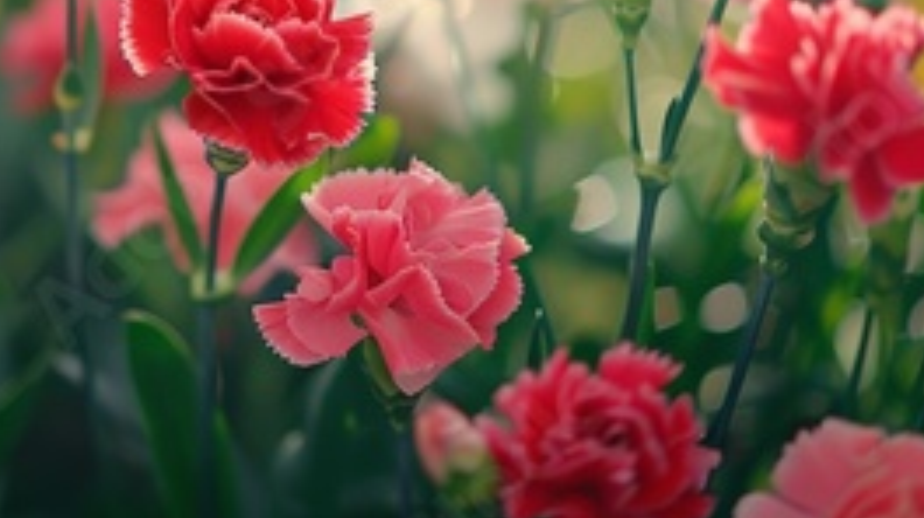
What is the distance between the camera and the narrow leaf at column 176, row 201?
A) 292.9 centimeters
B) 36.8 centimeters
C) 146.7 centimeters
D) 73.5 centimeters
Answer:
D) 73.5 centimeters
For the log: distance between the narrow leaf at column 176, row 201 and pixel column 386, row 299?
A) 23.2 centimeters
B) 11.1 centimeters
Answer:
B) 11.1 centimeters
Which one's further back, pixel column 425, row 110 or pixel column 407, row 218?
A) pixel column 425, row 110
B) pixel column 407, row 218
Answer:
A) pixel column 425, row 110
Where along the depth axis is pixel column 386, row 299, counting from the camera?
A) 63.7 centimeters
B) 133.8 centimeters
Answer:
A) 63.7 centimeters
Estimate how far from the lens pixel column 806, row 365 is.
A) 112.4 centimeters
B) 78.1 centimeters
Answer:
B) 78.1 centimeters
